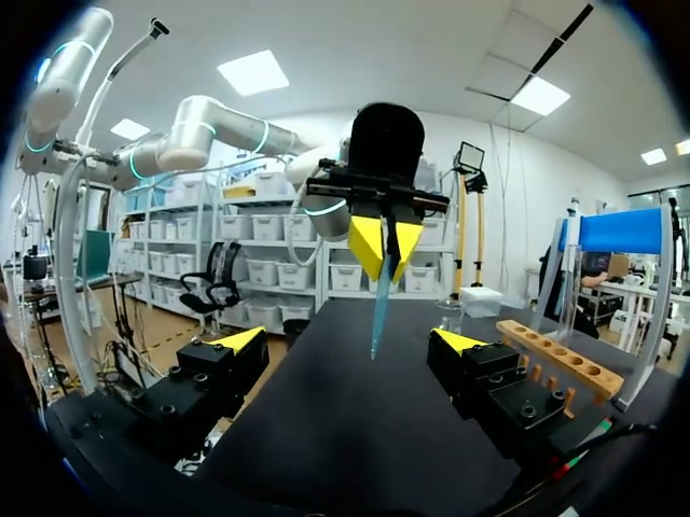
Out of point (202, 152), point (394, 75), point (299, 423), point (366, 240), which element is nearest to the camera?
point (366, 240)

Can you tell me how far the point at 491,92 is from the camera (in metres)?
1.626

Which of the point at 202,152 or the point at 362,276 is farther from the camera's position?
the point at 362,276

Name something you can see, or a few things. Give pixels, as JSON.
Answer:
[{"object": "tube", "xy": [376, 311]}]

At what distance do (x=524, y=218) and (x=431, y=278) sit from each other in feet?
5.489

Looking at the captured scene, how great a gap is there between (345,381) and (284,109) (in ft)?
9.807

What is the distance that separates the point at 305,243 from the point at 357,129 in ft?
5.958

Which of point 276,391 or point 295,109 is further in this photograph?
point 295,109

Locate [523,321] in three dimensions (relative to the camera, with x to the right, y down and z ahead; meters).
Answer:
(0.479, 0.192, 0.469)

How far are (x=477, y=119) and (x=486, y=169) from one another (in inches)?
28.41

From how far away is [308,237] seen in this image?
1966 mm

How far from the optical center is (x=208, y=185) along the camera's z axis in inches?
84.77

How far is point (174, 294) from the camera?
2.145m

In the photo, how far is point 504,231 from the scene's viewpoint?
2.242 meters

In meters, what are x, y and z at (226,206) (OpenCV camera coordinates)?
(-1.463, -0.544, 2.405)

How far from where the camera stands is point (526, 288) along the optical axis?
217.4 centimetres

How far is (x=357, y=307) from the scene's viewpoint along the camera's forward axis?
2.319 ft

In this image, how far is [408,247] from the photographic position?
0.451 feet
